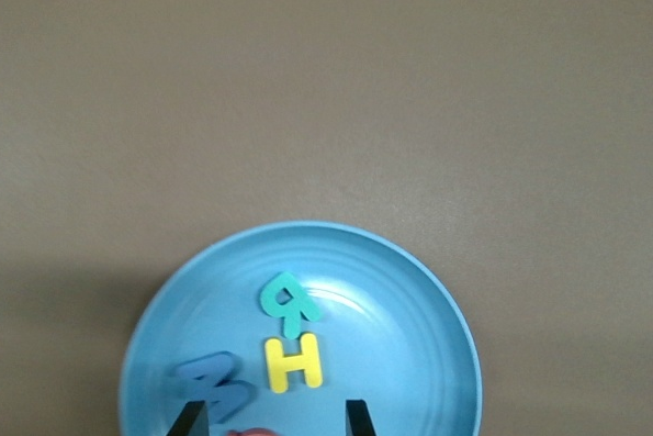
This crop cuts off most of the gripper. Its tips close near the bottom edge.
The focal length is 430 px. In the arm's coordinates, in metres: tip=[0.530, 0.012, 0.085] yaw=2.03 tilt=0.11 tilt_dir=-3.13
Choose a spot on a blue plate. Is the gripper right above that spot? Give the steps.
Blue plate: at (412, 339)
Spot straight below the gripper: (277, 366)
Offset right in the image: about 0.080 m
Offset up in the image: about 0.012 m
Image right, in the arm's axes = (cos(yaw), sin(yaw)) = (cos(2.03), sin(2.03)) = (-0.443, 0.896)
Image up, in the arm's axes = (-sin(yaw), cos(yaw)) = (-0.896, -0.443)
Move = offset right * image right + offset up * image up = 0.080 * (-0.443, 0.896) + 0.012 * (-0.896, -0.443) = (-0.046, 0.066) m
Target = tip + move = (0.530, 0.012) + (-0.046, 0.066) = (0.484, 0.078) m
Distance to move = sqrt((-0.046)^2 + 0.066^2) = 0.080 m
Lined up (within 0.02 m)? 0.080 >= 0.02, so no
